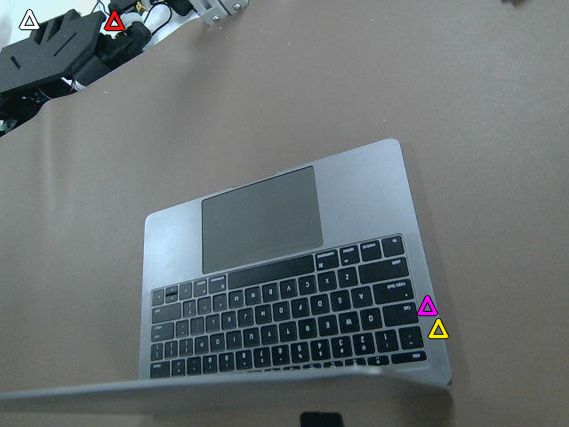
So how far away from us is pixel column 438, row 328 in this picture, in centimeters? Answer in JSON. {"value_cm": 31.2}
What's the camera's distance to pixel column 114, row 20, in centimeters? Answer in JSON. {"value_cm": 74.4}
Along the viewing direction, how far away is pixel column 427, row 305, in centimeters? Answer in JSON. {"value_cm": 32.0}
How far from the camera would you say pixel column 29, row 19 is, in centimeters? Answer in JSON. {"value_cm": 90.7}
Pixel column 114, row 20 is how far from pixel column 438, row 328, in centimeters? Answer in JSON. {"value_cm": 74.7}
